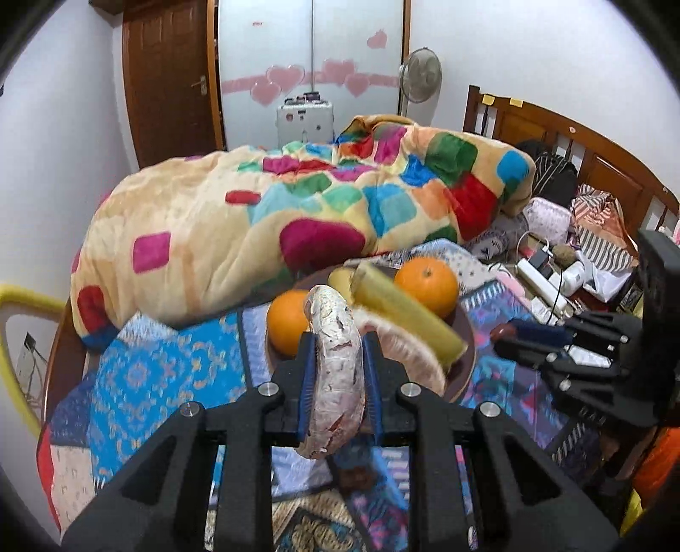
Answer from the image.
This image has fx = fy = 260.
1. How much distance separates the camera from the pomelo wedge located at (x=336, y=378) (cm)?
9.9 cm
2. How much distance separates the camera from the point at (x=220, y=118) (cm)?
145.9 cm
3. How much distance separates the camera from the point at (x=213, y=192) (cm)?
55.4 cm
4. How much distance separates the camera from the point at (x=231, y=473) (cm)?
4.2 cm
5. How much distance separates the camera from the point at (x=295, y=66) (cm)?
141.9 cm
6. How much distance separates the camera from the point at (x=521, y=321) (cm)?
17.1 cm
